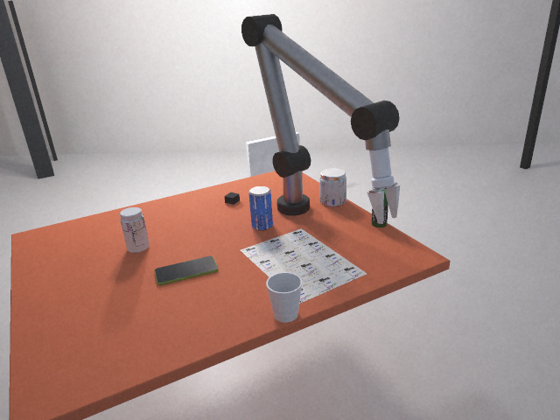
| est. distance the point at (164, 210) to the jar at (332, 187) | 1.9 feet |
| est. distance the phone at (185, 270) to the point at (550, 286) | 5.6 feet |
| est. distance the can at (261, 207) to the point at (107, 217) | 1.8 feet |
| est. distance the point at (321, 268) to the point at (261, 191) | 1.0 feet |
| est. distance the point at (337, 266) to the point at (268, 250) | 0.7 feet |
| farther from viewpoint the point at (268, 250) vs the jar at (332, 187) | the jar at (332, 187) |
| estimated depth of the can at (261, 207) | 4.4 feet |
